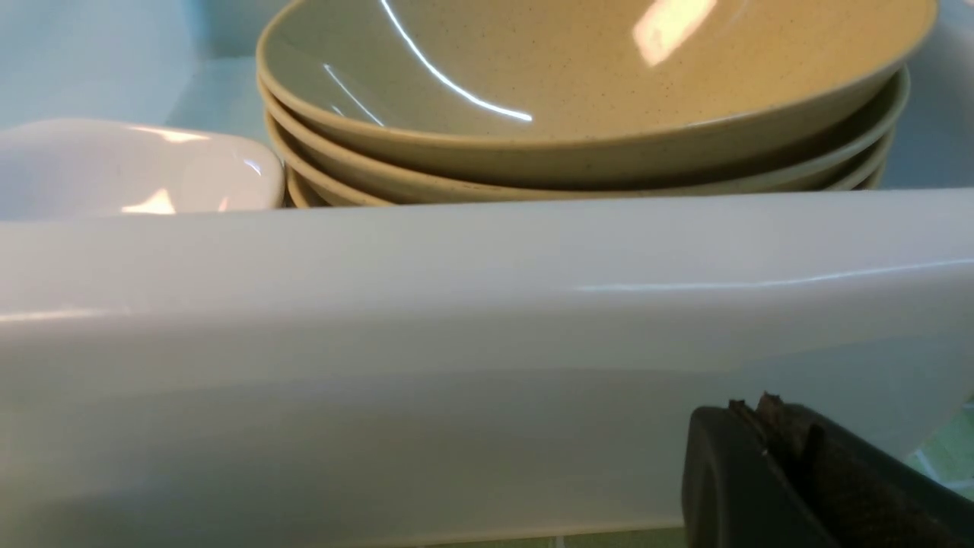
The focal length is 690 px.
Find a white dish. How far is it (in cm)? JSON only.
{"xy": [86, 168], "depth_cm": 27.0}
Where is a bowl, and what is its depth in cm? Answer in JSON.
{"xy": [447, 86], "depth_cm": 31.8}
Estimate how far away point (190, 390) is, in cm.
12.9
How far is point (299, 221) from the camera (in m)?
0.126
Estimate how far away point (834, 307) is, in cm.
12.9
